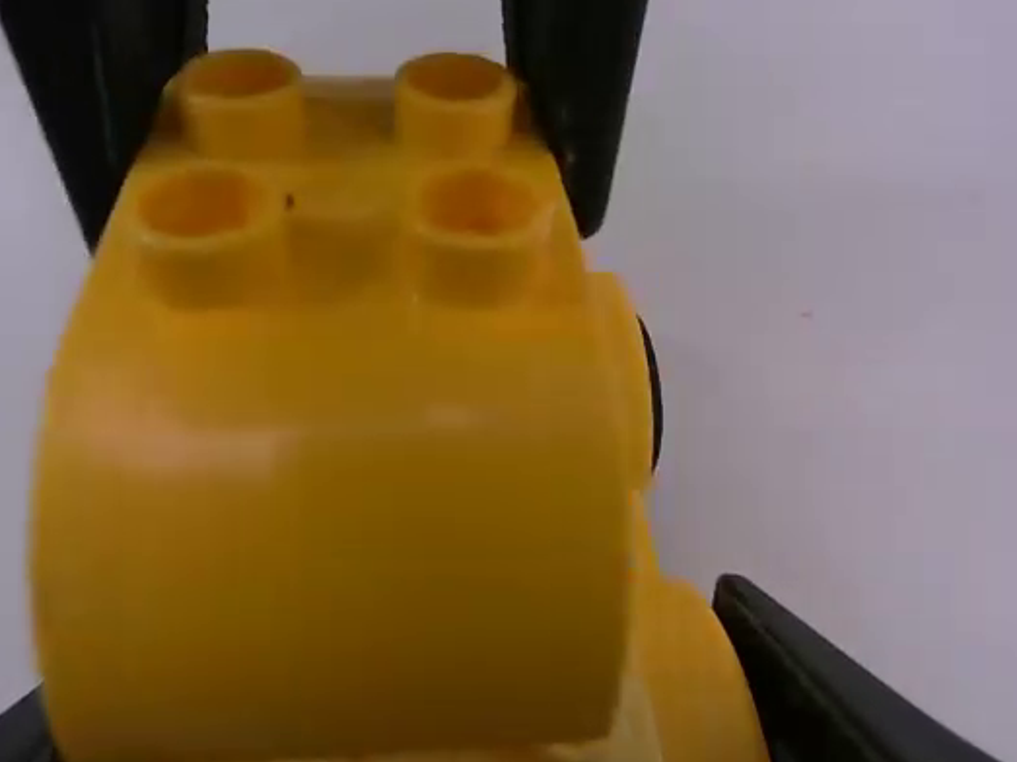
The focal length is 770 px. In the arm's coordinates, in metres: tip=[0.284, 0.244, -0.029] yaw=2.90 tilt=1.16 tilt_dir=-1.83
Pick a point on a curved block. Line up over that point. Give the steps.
Curved block: pixel (331, 549)
Spot straight below the gripper: (464, 622)
Gap right in the image ≈ -0.009 m
Gap up in the image ≈ -0.015 m (as if seen from straight overhead; perspective puts the point's pixel above the landing spot)
Image right, in the arm's axes = (cos(yaw), sin(yaw)) = (cos(2.90), sin(2.90)) = (-0.971, 0.239)
Image up, in the arm's axes = (-sin(yaw), cos(yaw)) = (-0.239, -0.971)
Move = gap right * image right + gap up * image up = -0.009 * (-0.971, 0.239) + (-0.015) * (-0.239, -0.971) = (0.012, 0.012) m
Target = tip + move = (0.284, 0.244) + (0.012, 0.012) = (0.296, 0.256) m
Distance to move = sqrt(0.012^2 + 0.012^2) = 0.017 m
Lined up before the move (within 0.02 m)? 0.017 < 0.02, so yes
